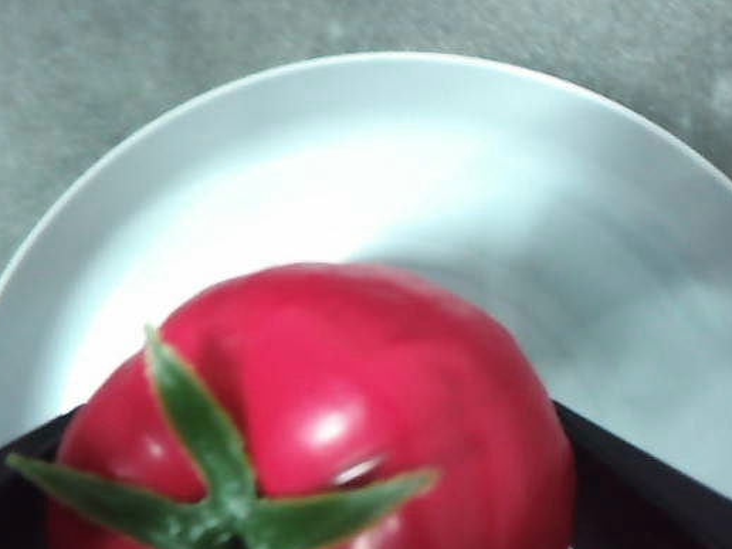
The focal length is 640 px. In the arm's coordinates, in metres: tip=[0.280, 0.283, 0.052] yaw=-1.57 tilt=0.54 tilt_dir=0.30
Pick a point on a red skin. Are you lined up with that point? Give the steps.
Red skin: pixel (334, 427)
Going straight down, the gripper lands at: (321, 422)
Offset right in the image ~ 0.009 m
Offset up in the image ~ 0.004 m
Image right, in the arm's axes = (cos(yaw), sin(yaw)) = (cos(-1.57), sin(-1.57)) = (0.001, -1.000)
Image up, in the arm's axes = (-sin(yaw), cos(yaw)) = (1.000, 0.001)
Move = offset right * image right + offset up * image up = 0.009 * (0.001, -1.000) + 0.004 * (1.000, 0.001) = (0.004, -0.009) m
Goal = tip + move = (0.280, 0.283) + (0.004, -0.009) = (0.284, 0.274) m
Length of the move = sqrt(0.004**2 + (-0.009)**2) = 0.010 m
Lined up (within 0.02 m)? 0.010 < 0.02, so yes
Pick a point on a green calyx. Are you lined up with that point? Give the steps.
Green calyx: pixel (223, 505)
Going straight down, the gripper lands at: (321, 422)
Offset right in the image ~ -0.003 m
Offset up in the image ~ -0.004 m
Image right, in the arm's axes = (cos(yaw), sin(yaw)) = (cos(-1.57), sin(-1.57)) = (0.001, -1.000)
Image up, in the arm's axes = (-sin(yaw), cos(yaw)) = (1.000, 0.001)
Move = offset right * image right + offset up * image up = -0.003 * (0.001, -1.000) + (-0.004) * (1.000, 0.001) = (-0.004, 0.003) m
Goal = tip + move = (0.280, 0.283) + (-0.004, 0.003) = (0.276, 0.286) m
Length of the move = sqrt((-0.004)**2 + 0.003**2) = 0.005 m
Lined up (within 0.02 m)? 0.005 < 0.02, so yes
